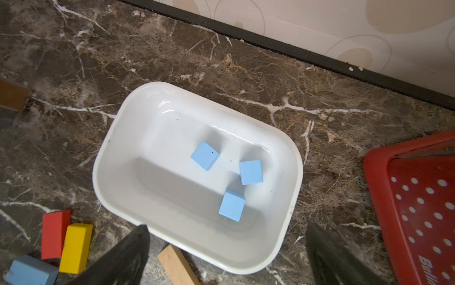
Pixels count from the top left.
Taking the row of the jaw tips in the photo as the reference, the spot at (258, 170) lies above it.
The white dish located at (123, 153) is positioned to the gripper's left.
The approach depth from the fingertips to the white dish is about 137mm.
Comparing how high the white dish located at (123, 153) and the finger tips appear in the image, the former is higher.
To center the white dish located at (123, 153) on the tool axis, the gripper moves 153mm left and 30mm down.
